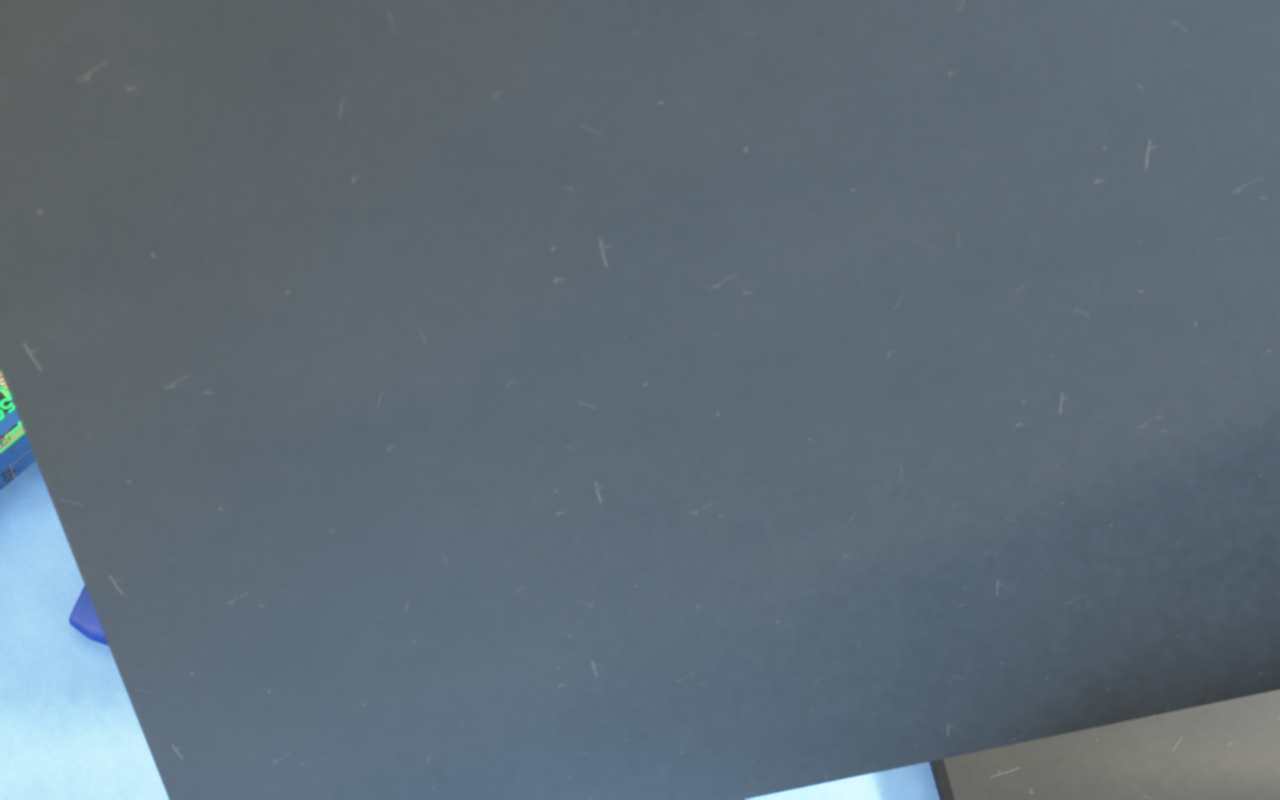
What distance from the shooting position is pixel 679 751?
554 mm

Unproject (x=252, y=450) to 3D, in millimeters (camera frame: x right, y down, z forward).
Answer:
(-55, 7, 399)

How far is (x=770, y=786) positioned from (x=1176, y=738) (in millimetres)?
157

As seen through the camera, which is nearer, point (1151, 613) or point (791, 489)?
point (791, 489)

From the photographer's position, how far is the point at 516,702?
0.511 metres

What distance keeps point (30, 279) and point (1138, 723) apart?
0.421 metres

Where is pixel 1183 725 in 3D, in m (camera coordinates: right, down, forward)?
(0.135, 0.081, 0.704)

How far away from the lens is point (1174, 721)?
70.4cm

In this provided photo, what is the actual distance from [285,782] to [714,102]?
220mm

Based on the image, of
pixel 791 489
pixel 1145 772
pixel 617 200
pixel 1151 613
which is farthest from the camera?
pixel 1145 772

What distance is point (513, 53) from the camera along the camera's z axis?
0.324 m

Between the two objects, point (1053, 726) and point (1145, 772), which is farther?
point (1145, 772)

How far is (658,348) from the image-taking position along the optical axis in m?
0.398

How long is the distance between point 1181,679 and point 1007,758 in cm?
12.1

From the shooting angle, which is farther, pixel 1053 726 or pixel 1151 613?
pixel 1053 726

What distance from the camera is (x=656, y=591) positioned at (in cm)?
47.8

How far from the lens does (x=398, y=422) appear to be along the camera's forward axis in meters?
0.401

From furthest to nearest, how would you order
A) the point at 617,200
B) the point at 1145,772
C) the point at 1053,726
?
the point at 1145,772 > the point at 1053,726 > the point at 617,200

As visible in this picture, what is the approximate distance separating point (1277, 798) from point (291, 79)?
44.5cm

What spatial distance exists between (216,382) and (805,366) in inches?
3.48

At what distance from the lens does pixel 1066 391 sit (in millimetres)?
442

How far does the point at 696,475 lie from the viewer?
44.0cm

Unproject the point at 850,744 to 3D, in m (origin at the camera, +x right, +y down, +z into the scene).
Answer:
(0.043, 0.070, 0.574)
